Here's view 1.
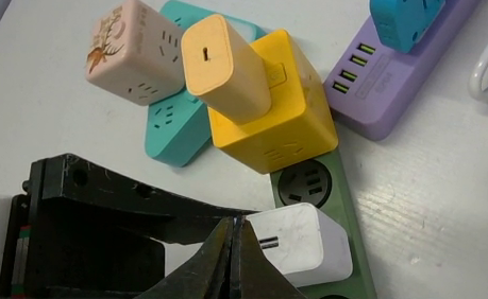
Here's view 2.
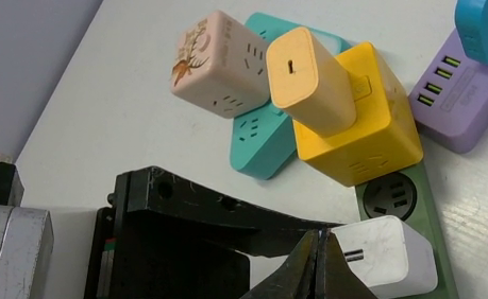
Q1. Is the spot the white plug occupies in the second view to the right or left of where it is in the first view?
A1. right

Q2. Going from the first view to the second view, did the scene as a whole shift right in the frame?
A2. yes

